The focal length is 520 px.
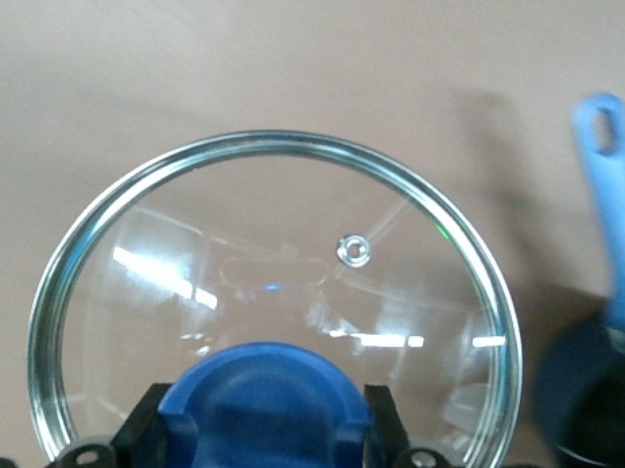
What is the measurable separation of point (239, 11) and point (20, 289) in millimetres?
321

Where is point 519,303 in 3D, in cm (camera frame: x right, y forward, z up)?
(17.1, 43.6, -5.8)

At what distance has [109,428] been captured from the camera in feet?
0.703

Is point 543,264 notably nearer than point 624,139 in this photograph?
No

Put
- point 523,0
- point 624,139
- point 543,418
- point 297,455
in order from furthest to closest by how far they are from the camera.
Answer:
point 543,418
point 523,0
point 624,139
point 297,455

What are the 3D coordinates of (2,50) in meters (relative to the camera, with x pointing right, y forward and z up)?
(-0.261, 0.430, 0.155)

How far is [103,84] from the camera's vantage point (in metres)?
0.427

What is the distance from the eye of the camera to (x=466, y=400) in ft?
0.668

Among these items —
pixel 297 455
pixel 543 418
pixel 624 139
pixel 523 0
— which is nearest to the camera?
pixel 297 455

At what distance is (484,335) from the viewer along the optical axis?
19.5cm

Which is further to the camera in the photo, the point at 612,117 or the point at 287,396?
the point at 612,117

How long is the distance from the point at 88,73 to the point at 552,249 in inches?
16.03

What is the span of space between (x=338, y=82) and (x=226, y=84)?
9.0 cm

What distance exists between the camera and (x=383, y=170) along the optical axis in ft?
0.607

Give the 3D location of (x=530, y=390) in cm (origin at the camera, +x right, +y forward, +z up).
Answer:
(18.6, 44.9, -13.4)

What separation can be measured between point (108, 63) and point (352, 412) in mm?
385

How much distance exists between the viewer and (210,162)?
0.179 meters

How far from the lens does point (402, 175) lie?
18.5 cm

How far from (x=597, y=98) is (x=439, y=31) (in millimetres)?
140

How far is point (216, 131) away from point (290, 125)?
2.42 inches

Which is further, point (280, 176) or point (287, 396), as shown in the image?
point (280, 176)

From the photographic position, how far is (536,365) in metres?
0.445

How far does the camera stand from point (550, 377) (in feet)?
1.364
